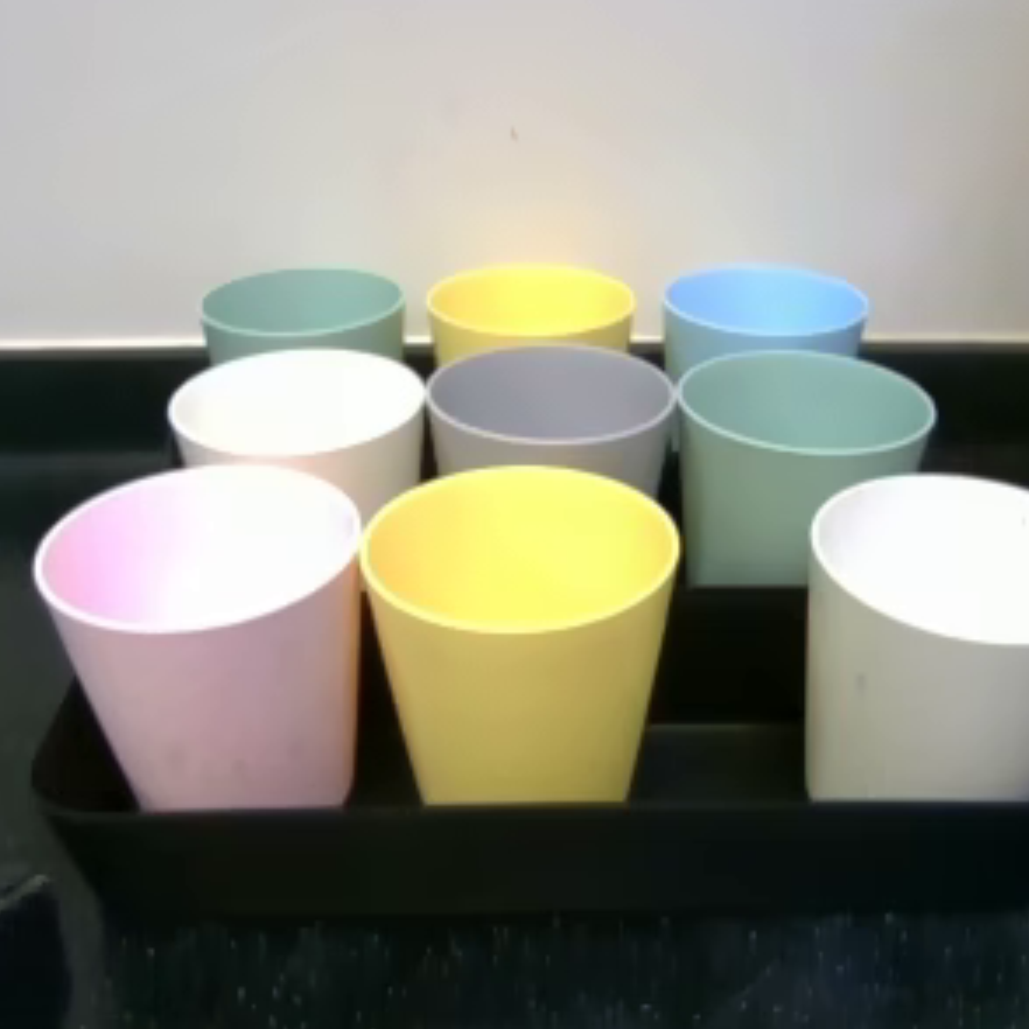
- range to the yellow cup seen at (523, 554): 30.5 cm.
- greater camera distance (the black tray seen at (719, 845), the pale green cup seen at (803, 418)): The pale green cup.
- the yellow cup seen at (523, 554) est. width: 6.4 cm.
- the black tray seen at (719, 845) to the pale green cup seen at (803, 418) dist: 16.1 cm.
